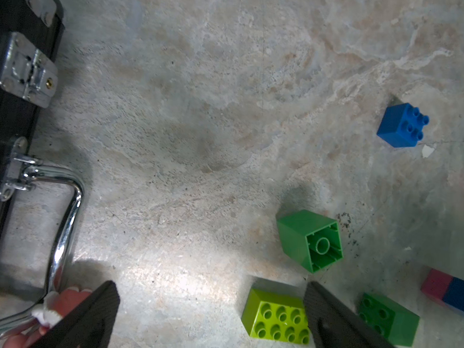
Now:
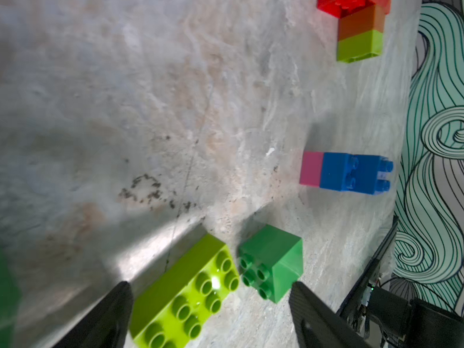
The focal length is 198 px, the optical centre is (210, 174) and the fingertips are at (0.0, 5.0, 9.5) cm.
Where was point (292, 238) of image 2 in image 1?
[409, 311]
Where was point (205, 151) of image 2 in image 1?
[374, 221]
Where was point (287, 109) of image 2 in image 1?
[429, 231]
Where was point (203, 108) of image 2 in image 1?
[383, 201]
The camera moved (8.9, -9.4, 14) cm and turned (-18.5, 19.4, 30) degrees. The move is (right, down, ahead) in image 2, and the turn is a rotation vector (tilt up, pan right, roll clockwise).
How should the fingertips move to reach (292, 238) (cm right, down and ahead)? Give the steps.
Same point in image 1: (409, 311)
Lens distortion: small, but non-square pixels can throw off triangulation
Depth ~ 15.4 cm
Right of the camera ~ 6.3 cm
Down from the camera ~ 4.6 cm
Offset = (right, down, depth) - fingertips = (6.3, 4.6, 15.4) - (0.0, 5.0, 9.5) = (6.3, -0.4, 5.9) cm
Between the fingers? no
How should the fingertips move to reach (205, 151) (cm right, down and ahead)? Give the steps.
Same point in image 1: (374, 221)
Lens distortion: small
Without the rotation = (374, 221) rotated by (18.5, -19.4, -30) degrees = (274, 97)
Disparity in x = 274 - 205 = 69 px
Pixels from centre = 274 - 210 = 64 px
Depth = (focal length * move right - pixels from centre * move ahead) / disparity = (198 * 8.9 - 64 * 14) / 69 = (1762.2 - 896) / 69 = 866.2 / 69 = 12.6 cm
Right of the camera = (x - centre x) * depth / focal length = (205 - 210) * 12.6 / 198 = -0.3 cm
Down from the camera = (y - centre y) * depth / focal length = (151 - 174) * 12.6 / 198 = -1.5 cm
Offset = (right, down, depth) - fingertips = (-0.3, -1.5, 12.6) - (0.0, 5.0, 9.5) = (-0.3, -6.5, 3.1) cm
Between the fingers? no
